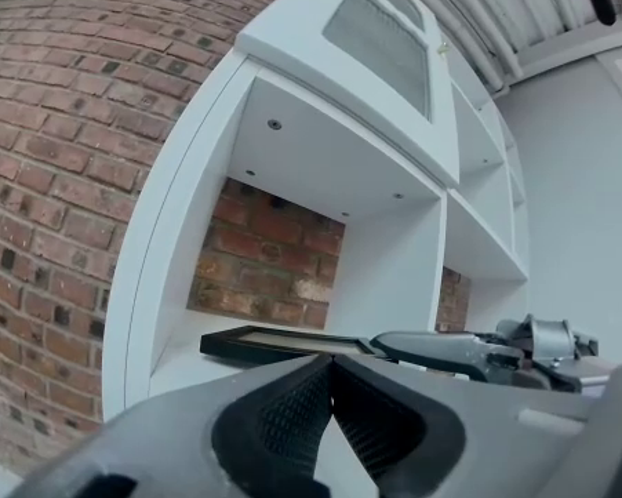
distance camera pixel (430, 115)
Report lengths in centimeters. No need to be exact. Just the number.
23
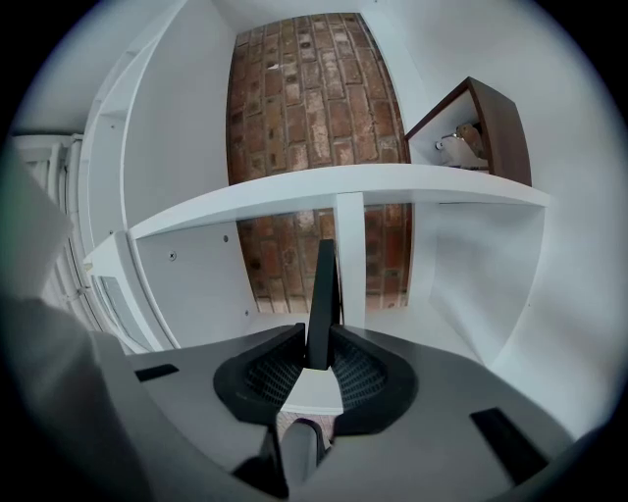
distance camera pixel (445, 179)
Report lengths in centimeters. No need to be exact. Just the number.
7
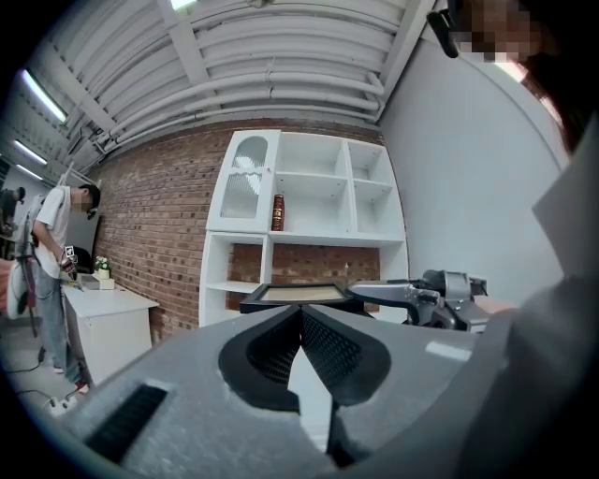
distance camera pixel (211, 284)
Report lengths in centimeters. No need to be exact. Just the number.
55
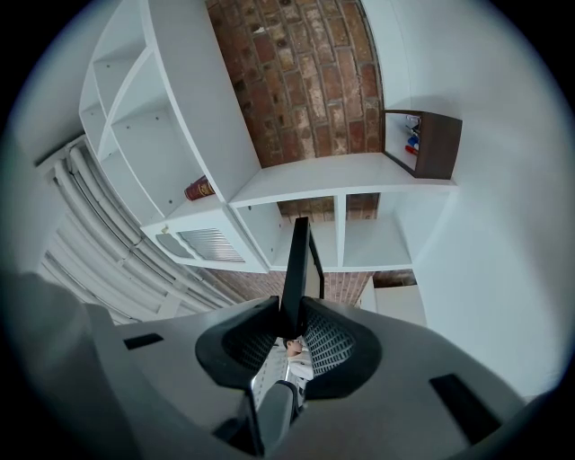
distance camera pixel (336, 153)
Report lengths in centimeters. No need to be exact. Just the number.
44
